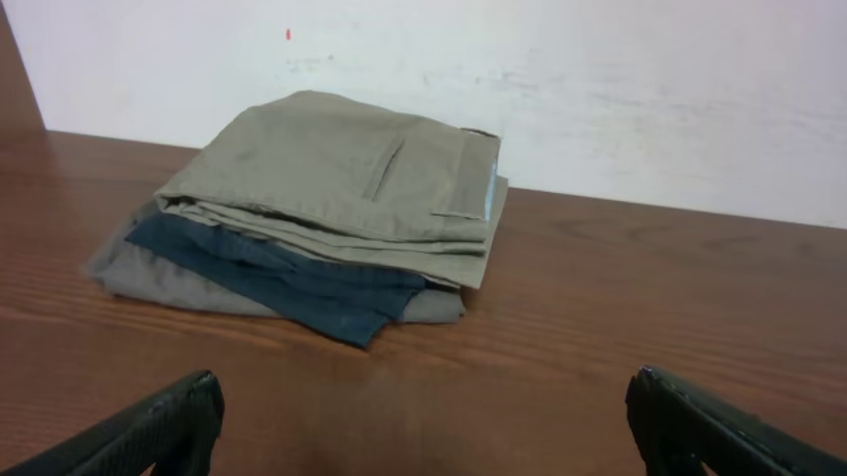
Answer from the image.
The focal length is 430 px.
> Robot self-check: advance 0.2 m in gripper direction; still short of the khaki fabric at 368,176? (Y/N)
Y
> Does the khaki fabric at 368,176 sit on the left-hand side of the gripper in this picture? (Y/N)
Y
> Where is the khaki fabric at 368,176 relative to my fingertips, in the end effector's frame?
0.057 m to the left, 0.058 m down, 0.332 m forward
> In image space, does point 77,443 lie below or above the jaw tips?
below
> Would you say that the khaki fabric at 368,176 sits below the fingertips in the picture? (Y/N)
N
